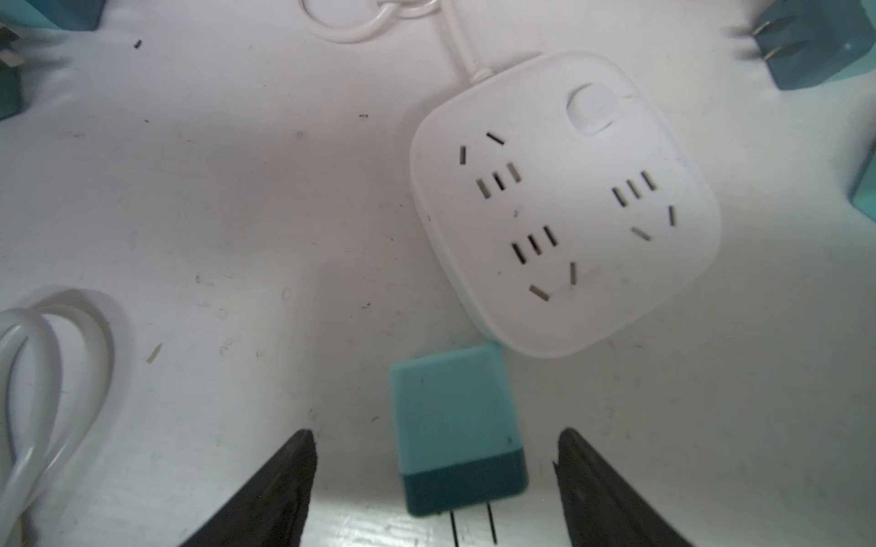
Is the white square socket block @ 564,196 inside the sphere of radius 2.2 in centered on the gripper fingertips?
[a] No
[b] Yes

a

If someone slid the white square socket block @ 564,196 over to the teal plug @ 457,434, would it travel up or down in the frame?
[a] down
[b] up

a

